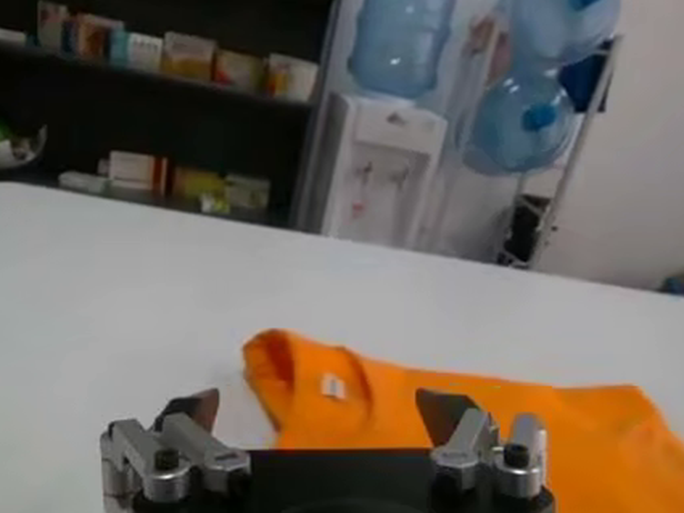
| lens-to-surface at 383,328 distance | 444 millimeters |
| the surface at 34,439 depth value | 247 millimeters |
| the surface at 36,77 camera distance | 1586 millimeters |
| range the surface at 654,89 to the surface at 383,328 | 1963 millimeters |
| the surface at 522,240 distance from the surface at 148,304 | 1733 millimeters |
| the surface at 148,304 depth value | 392 millimeters |
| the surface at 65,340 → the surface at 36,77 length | 1600 millimeters |
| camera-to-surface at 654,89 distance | 1963 millimeters |
